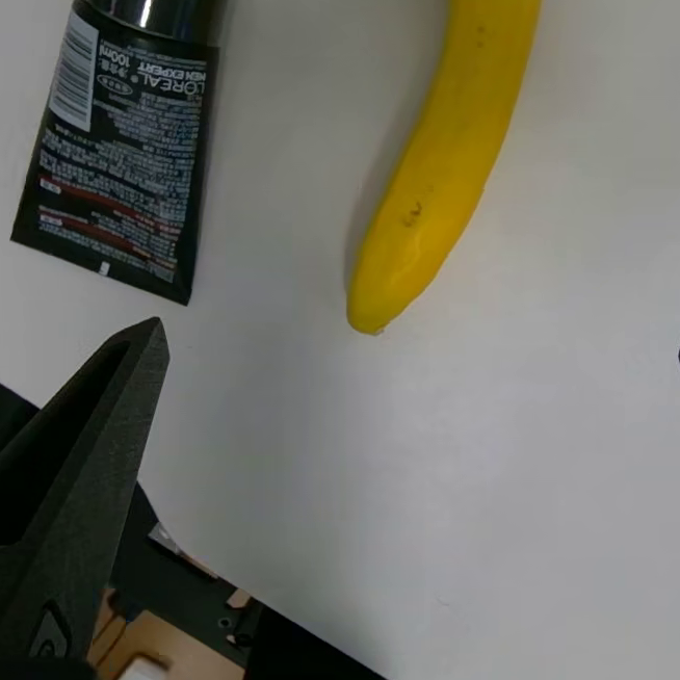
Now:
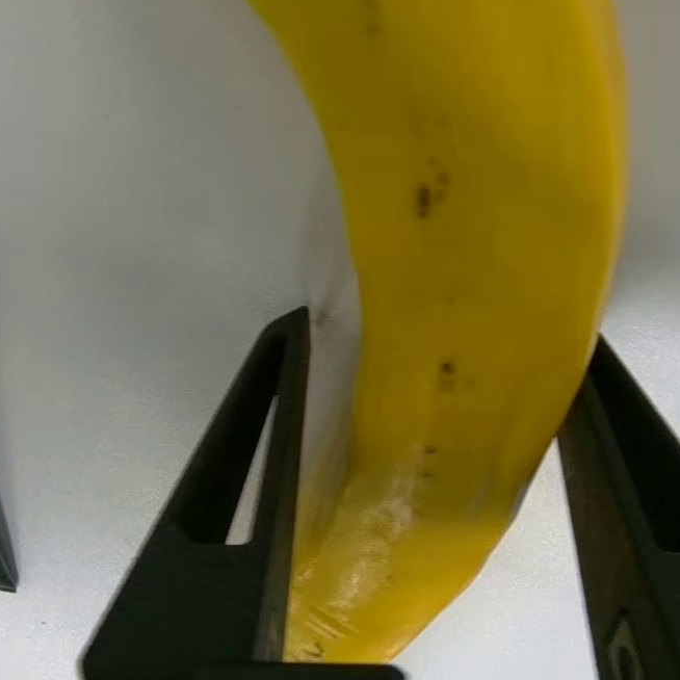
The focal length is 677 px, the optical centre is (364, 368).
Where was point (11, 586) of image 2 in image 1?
[185, 294]
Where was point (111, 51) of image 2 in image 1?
out of view
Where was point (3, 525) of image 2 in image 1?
[198, 230]
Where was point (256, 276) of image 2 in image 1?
[371, 37]
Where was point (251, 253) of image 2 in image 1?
[370, 25]
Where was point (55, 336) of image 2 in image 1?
[268, 78]
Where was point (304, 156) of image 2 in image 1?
out of view
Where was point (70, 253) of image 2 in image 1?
[288, 28]
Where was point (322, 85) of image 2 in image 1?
out of view
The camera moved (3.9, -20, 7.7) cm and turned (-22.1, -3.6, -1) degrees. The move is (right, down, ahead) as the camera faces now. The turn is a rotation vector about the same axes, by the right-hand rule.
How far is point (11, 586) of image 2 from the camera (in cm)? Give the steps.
Match in image 1: (185, 294)
Lens distortion: small
Without the rotation = (185, 294) rotated by (22.1, 3.6, 1) degrees = (214, 3)
Parallax in y = 3 − 586 = -583 px
Pixels from centre = 3 − 368 = -365 px
Depth = (focal length × move down − pixels from centre × move ahead) ÷ parallax = (677 × (-20) − (-365) × 7.7) ÷ (-583) = (-13540 − (-2810.5)) ÷ (-583) = -10729.5 ÷ (-583) = 18.4 cm
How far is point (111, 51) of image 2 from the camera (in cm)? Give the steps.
Match in image 1: out of view, so can't triangulate
Depth by eye ≈ 9.3 cm
